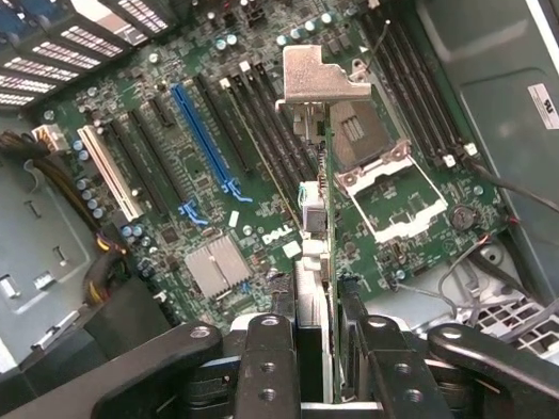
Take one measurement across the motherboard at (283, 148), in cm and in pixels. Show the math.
Actual span ≈ 30.5 cm
Edges: (125, 240), (436, 60)
Span in the image = √((436 - 125)² + (240 - 60)²) = 359 px
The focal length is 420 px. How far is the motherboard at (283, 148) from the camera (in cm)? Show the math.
Depth = focal length · actual span / span in the image = 420 · 30.5 / 359 = 35.7 cm
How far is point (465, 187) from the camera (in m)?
0.37
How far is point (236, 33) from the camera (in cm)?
34.8
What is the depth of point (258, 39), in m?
0.35
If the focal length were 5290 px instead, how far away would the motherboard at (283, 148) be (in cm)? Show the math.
Depth = focal length · actual span / span in the image = 5290 · 30.5 / 359 = 449.4 cm
